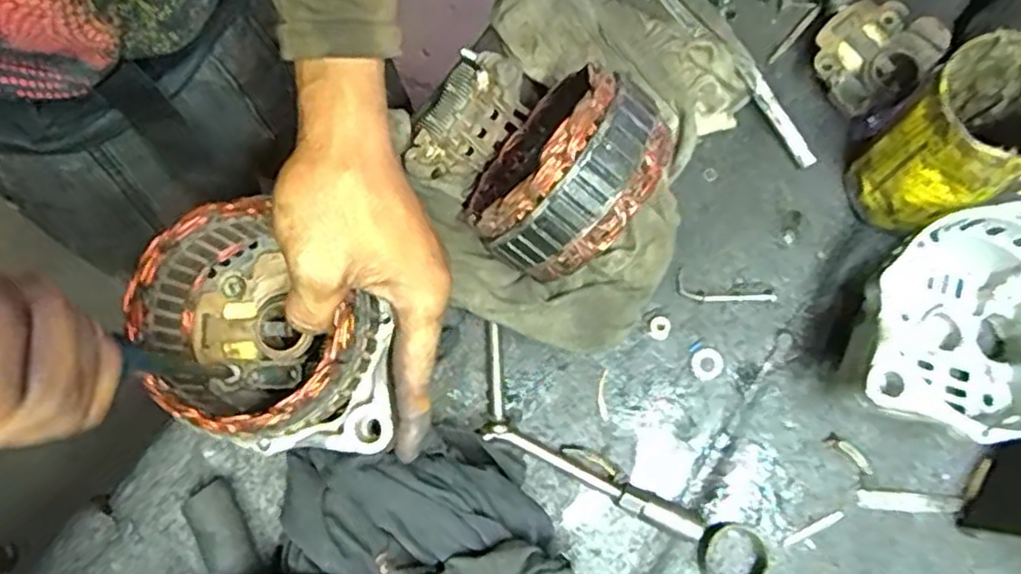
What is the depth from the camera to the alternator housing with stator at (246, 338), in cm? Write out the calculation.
Edge pixels: (123, 324), (393, 324)
Real size parallel to the image plane ≈ 13.9 cm
Size in the image = 393 - 123 = 270 px
Focal length ≈ 700 px
Distance from the camera = focal length * real size / size in the image = 700 * 13.9 / 270 = 36.0 cm
